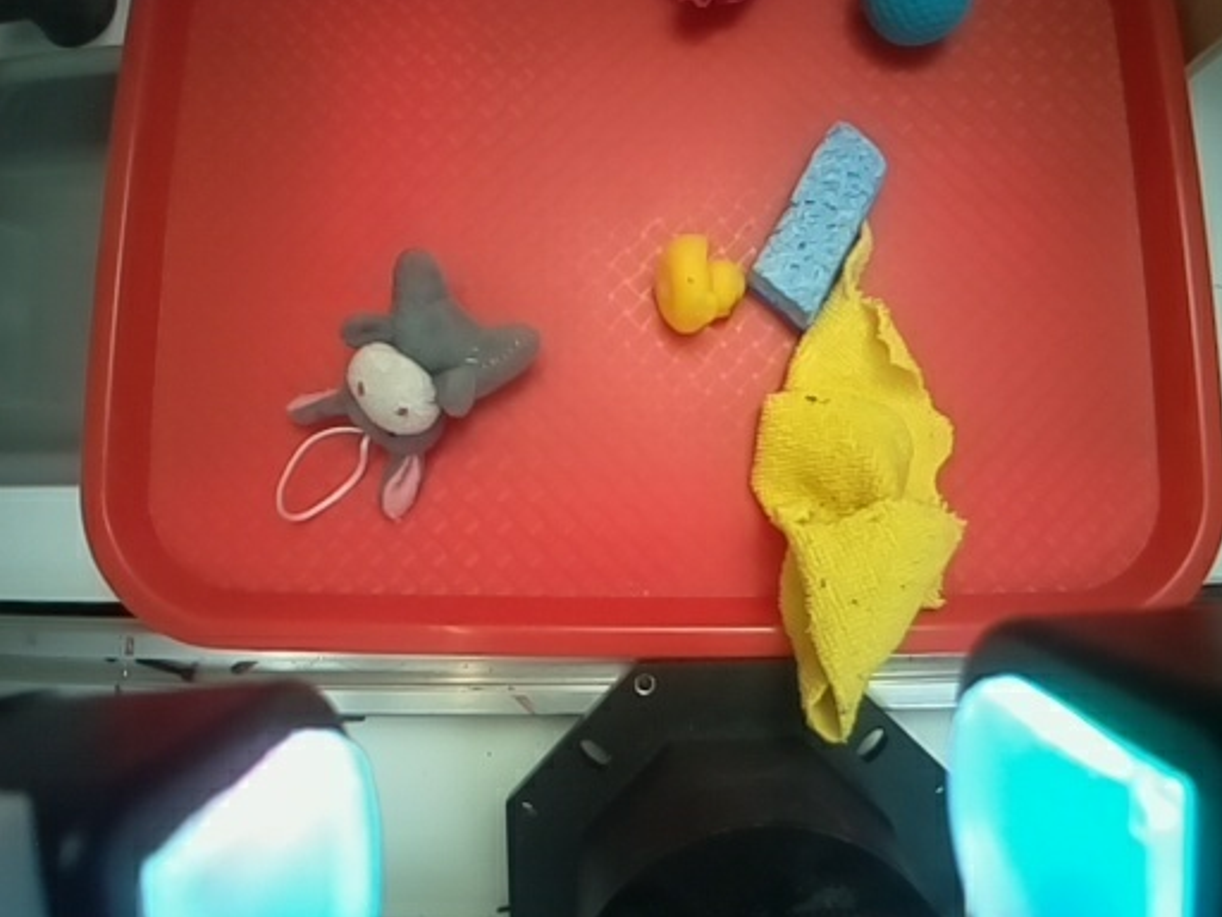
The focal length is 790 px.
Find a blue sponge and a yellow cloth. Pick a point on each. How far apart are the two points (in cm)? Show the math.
Blue sponge: pixel (817, 223), depth ~ 27.2 cm
Yellow cloth: pixel (858, 490), depth ~ 25.5 cm
Difference across the image ~ 9.1 cm
Depth difference = 27.2 - 25.5 = 1.7 cm
Total distance = sqrt(difference across the image**2 + depth difference**2) = sqrt(9.1**2 + 1.7**2) = 9.3 cm
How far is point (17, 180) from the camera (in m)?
0.29
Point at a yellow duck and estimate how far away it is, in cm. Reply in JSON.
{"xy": [695, 285], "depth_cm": 26.3}
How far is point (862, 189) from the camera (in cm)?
27.3
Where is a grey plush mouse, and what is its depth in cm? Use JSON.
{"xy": [409, 380], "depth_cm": 24.9}
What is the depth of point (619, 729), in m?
0.26
